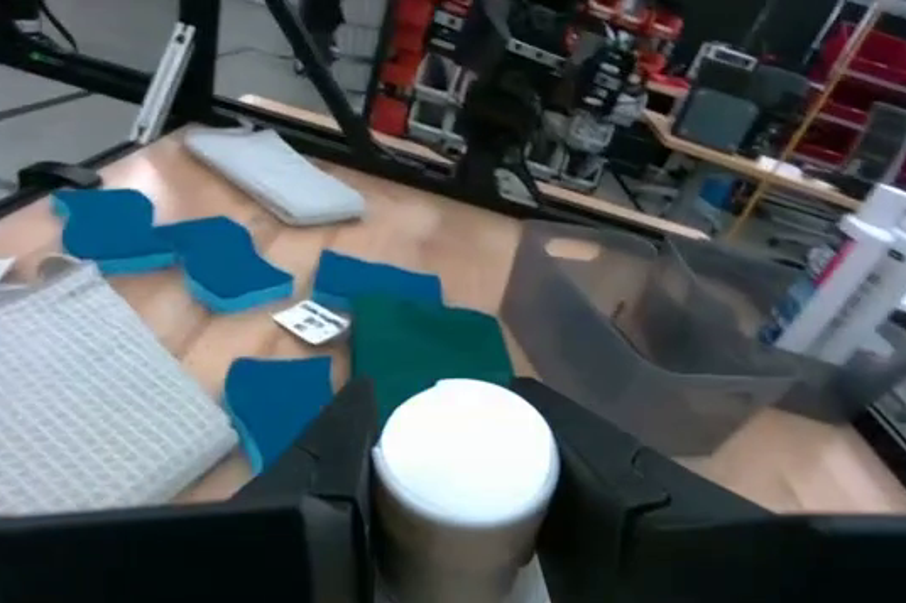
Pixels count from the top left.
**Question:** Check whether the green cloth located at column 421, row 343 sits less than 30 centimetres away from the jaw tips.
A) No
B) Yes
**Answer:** B

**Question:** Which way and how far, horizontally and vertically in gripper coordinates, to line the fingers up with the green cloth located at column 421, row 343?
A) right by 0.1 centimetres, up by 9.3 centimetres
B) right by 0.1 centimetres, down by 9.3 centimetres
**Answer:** B

